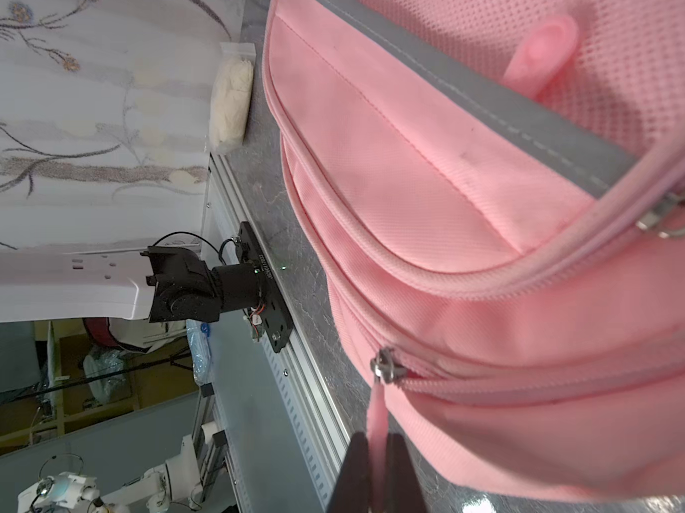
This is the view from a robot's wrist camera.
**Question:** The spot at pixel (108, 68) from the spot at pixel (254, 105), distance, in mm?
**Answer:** 236

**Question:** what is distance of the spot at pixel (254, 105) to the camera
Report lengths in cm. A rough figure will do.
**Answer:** 49

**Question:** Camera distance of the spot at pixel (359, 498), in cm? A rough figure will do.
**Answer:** 7

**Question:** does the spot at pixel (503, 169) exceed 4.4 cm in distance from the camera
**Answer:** Yes

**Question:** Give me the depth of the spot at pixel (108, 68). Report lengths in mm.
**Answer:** 538

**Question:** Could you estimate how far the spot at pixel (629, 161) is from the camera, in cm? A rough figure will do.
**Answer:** 6

